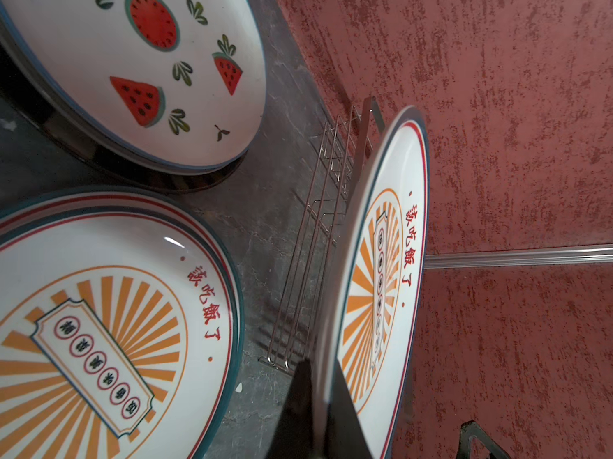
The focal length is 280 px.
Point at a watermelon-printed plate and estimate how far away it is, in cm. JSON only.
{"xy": [137, 51], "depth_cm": 20.0}
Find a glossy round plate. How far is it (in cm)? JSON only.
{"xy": [371, 291], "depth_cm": 15.8}
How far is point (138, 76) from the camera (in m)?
0.199
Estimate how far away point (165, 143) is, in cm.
21.0
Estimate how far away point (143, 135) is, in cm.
19.6
